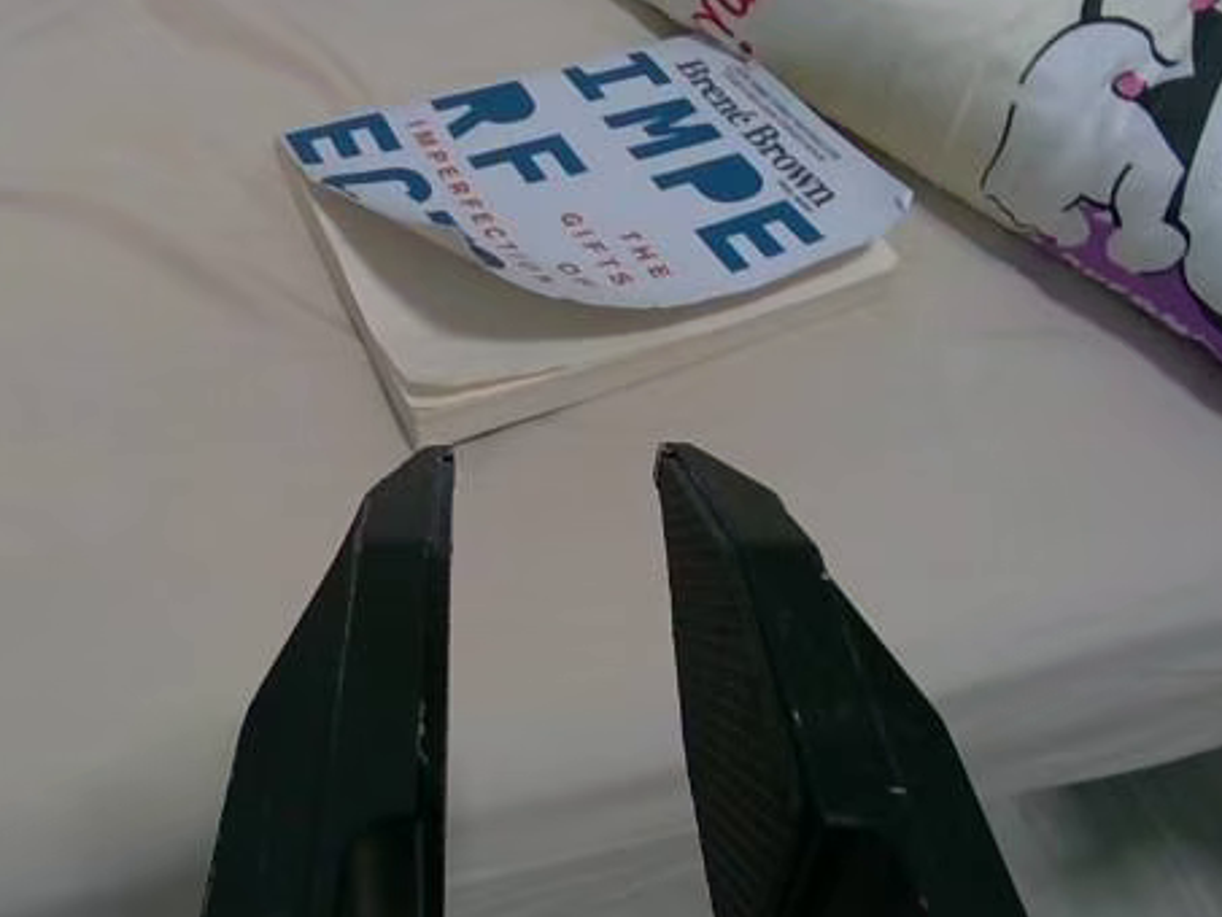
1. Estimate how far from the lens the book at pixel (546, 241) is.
38.3 centimetres.
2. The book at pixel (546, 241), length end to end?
20.2 centimetres.
